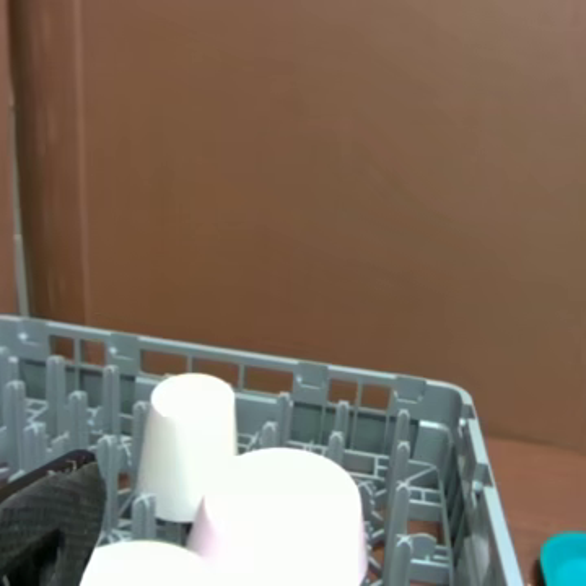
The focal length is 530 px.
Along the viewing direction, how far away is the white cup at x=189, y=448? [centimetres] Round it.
36 cm

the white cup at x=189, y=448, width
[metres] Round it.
0.06 m

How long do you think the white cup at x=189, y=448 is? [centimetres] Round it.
10 cm

